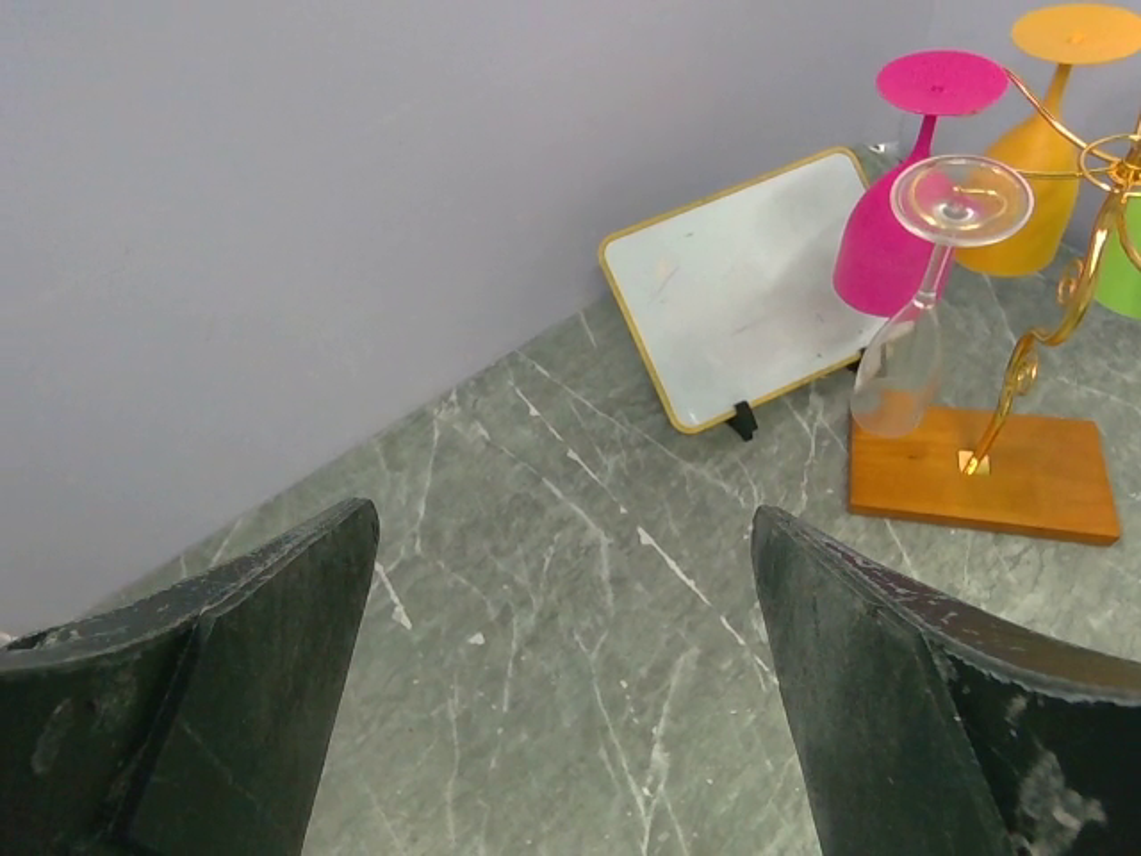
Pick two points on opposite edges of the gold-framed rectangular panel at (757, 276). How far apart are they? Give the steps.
Physical span: about 21.0 cm
Edges: (722, 193), (803, 383)
Apparent span = sqrt((803 - 722)^2 + (383 - 193)^2) = 207 px
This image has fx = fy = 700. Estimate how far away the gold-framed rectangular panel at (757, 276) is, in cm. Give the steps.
Depth = focal length * physical span / apparent span = 700 * 21.0 / 207 = 71.0 cm
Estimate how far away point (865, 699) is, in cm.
9.1
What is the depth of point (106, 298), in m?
0.520
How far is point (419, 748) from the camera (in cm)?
57.1
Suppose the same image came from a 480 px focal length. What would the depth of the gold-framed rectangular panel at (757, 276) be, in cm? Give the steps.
Depth = focal length * physical span / apparent span = 480 * 21.0 / 207 = 48.7 cm
